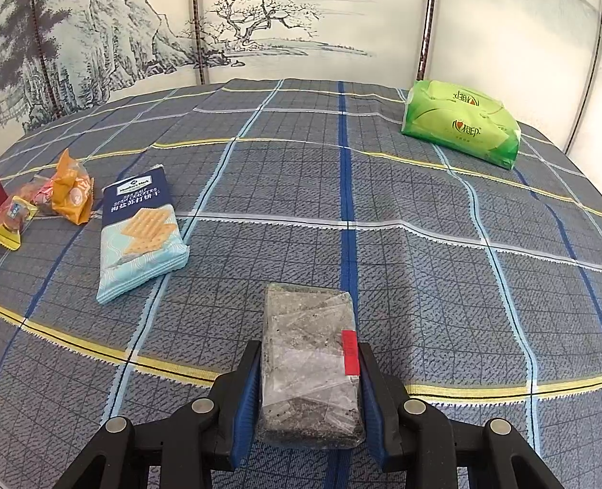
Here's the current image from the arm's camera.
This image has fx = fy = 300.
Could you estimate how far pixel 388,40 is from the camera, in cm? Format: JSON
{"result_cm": 49.6}

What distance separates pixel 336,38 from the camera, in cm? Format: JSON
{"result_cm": 51.3}

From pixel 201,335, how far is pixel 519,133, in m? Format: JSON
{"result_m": 0.356}

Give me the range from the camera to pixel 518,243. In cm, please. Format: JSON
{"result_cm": 18.2}

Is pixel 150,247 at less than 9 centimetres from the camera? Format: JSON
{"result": false}

